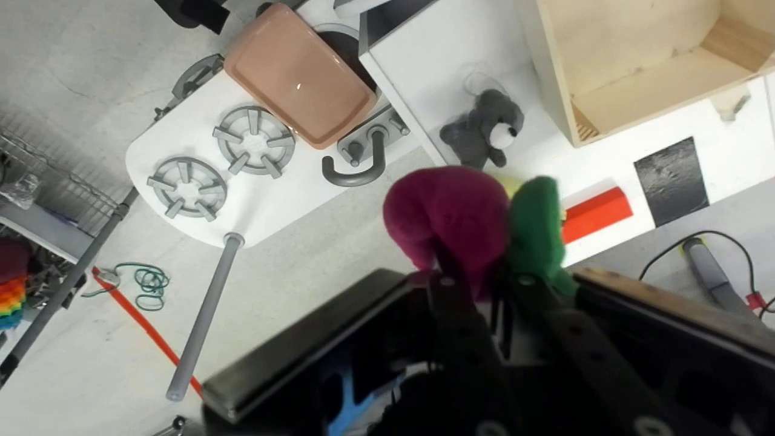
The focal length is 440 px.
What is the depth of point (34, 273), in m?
1.238
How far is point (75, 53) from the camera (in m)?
1.142
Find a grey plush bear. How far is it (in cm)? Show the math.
Location: (484, 128)
Edges: (459, 159), (518, 106)
Size in the image = √((518 - 459)² + (159 - 106)²) = 79 px
True size ≈ 5.9 cm
Distance = focal length · true size / size in the image = 440 · 5.9 / 79 = 32.9 cm
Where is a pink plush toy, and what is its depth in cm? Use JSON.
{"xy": [460, 212], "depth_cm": 15.1}
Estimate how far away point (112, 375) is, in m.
1.986
